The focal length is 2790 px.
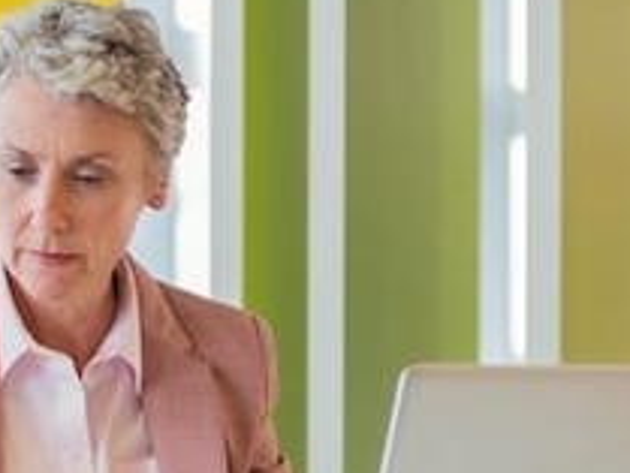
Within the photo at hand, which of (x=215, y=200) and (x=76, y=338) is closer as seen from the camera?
(x=76, y=338)

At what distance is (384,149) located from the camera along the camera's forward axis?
3930mm

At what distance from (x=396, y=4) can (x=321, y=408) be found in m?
0.59

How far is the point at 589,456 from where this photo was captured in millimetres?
2264

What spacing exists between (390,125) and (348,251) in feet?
0.64

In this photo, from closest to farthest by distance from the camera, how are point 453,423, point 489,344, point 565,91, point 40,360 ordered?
1. point 453,423
2. point 40,360
3. point 565,91
4. point 489,344

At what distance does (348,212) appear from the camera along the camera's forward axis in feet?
12.8

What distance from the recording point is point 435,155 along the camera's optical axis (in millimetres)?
4010

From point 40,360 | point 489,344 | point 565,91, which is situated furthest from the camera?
point 489,344

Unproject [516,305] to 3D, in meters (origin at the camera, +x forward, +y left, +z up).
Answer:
(10.35, -0.75, -0.26)

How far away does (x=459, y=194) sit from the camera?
4.04 m

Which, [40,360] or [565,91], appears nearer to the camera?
[40,360]

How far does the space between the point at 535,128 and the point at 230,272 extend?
0.46 m

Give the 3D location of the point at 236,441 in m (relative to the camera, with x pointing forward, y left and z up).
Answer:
(2.86, 0.08, -0.21)

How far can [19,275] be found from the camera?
275 centimetres

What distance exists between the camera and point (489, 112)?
35.2ft

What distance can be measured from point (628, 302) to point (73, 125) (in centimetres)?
141

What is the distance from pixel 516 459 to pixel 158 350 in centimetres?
70

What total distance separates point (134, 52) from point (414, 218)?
1.28m

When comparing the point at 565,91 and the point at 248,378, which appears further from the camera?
the point at 565,91

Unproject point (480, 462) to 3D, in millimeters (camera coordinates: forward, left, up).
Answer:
(2188, -130, -178)

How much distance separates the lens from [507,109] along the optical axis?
35.4 ft

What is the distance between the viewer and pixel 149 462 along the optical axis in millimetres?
2831
